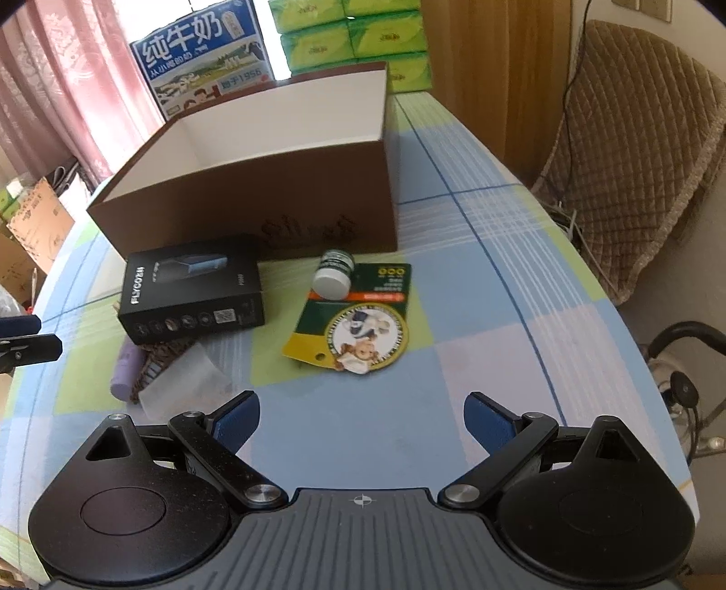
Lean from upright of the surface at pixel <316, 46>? around 4°
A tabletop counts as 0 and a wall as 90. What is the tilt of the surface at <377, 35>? around 86°
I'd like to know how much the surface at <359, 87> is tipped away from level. around 89°
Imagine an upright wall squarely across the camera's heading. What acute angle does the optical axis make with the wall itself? around 39°
